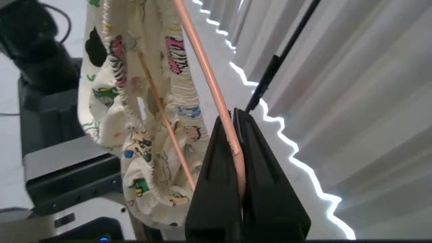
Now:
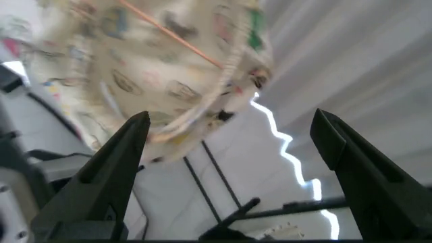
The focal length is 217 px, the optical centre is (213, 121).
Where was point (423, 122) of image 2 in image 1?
out of view
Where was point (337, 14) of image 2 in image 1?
[395, 64]
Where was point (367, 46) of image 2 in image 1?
out of view
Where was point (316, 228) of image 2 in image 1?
out of view
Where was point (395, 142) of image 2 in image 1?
out of view
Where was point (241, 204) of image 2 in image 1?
out of view
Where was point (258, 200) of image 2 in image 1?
out of view
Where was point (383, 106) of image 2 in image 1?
out of view
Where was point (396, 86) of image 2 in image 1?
out of view
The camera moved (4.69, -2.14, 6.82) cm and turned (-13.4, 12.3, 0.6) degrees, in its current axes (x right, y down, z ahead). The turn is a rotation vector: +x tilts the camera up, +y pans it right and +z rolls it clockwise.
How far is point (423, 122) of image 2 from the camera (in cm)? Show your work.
In image 1: out of view, so can't triangulate
Depth ≈ 79.0 cm
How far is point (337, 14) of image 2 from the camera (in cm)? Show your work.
In image 1: (395, 64)
Lens distortion: small
With the camera's turn undone = (395, 64) rotated by (13.4, -12.3, -0.6) degrees = (337, 16)
Shift in y = 16 − 14 = 2 px, too small to triangulate
Depth ≈ 90.1 cm
